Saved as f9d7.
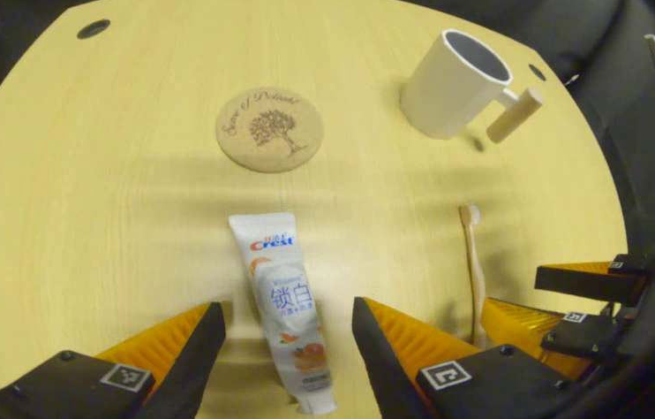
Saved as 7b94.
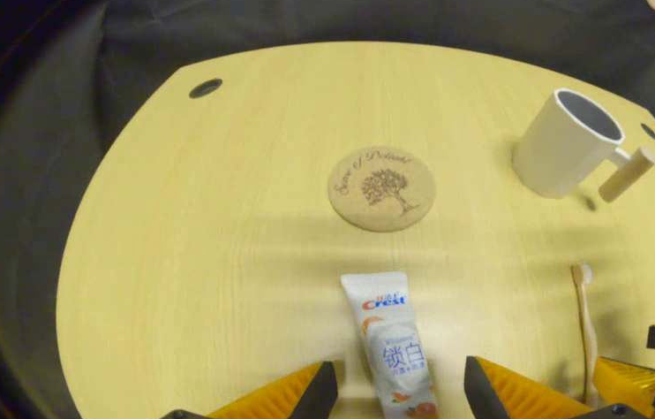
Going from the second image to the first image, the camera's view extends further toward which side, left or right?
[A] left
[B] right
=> [B]
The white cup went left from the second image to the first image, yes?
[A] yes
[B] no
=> [A]
